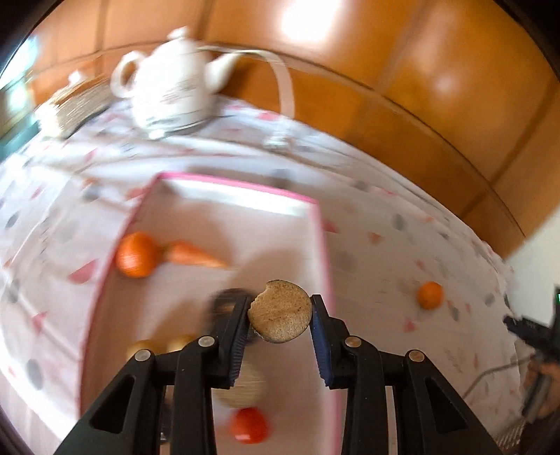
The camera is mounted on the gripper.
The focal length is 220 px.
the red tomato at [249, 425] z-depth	10.5 cm
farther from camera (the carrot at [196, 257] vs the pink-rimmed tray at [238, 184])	the pink-rimmed tray
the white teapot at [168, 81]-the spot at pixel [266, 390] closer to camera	the spot at pixel [266, 390]
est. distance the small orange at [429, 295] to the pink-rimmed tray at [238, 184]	28.7 cm
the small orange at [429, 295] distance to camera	23.6 cm
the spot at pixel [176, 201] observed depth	22.5 cm
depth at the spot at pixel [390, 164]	41.3 cm
